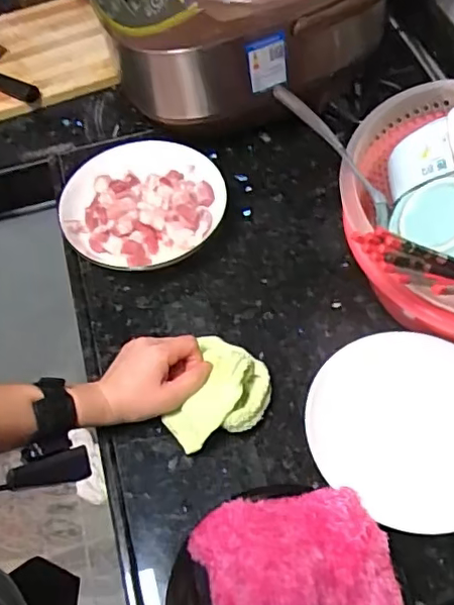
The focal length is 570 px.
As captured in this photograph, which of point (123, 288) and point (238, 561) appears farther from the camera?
point (123, 288)

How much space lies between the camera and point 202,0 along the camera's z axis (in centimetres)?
60.4

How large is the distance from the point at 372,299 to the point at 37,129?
51.6 centimetres

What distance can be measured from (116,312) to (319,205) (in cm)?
27.4

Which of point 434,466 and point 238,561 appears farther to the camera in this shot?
point 434,466

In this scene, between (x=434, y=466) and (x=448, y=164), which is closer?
(x=434, y=466)

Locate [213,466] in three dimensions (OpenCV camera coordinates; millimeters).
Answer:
(-13, 155, 532)

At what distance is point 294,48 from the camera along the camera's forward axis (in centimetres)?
63.6

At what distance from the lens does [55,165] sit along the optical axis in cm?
75.6

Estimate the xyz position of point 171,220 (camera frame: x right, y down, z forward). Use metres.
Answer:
(-0.064, -0.093, 0.657)

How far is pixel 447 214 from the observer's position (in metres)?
0.515

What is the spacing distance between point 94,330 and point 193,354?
13.1cm

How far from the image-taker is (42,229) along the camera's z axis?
0.829 m

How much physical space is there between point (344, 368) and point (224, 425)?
0.400 ft

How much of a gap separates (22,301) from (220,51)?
0.532 meters

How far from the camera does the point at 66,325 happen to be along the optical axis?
971 millimetres

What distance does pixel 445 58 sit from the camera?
0.835 m

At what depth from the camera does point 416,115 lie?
1.943 ft

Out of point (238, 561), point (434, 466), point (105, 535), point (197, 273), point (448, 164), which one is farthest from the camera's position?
point (105, 535)

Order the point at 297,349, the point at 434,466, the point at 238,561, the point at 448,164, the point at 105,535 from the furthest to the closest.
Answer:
the point at 105,535 > the point at 297,349 > the point at 448,164 > the point at 434,466 > the point at 238,561

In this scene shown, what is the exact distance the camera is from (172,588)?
477 millimetres

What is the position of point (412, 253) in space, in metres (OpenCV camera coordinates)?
(0.142, -0.038, 0.437)

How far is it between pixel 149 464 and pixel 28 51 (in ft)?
2.169
